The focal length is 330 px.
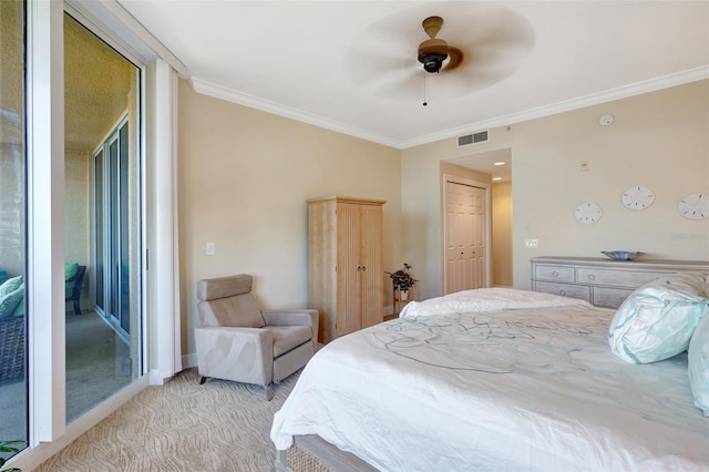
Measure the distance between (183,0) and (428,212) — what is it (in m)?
3.88

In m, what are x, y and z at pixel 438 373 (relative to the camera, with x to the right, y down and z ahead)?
(0.29, 0.48, 1.15)

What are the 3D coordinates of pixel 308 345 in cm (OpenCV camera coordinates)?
(-43, 101, 304)

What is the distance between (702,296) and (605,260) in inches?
86.5

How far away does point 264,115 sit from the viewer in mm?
3678

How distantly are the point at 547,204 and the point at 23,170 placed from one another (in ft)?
15.1

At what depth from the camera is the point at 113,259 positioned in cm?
264

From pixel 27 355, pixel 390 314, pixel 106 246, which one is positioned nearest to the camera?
pixel 27 355

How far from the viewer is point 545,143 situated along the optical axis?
3.90m

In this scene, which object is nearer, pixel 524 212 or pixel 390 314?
pixel 524 212

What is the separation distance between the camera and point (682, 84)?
10.2 feet

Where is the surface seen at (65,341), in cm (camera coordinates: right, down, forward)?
(-175, 64, 199)

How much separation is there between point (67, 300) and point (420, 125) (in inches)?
162

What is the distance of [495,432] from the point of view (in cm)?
92

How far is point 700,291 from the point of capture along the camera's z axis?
1.32 m

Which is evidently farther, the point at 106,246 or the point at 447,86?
the point at 447,86

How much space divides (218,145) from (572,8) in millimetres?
3094

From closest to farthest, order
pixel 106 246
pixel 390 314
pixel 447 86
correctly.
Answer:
pixel 106 246
pixel 447 86
pixel 390 314

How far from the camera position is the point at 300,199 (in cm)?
400

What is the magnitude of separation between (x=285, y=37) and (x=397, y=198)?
3.22m

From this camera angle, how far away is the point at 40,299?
1799 mm

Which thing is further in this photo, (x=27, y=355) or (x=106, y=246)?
(x=106, y=246)

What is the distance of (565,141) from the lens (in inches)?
148
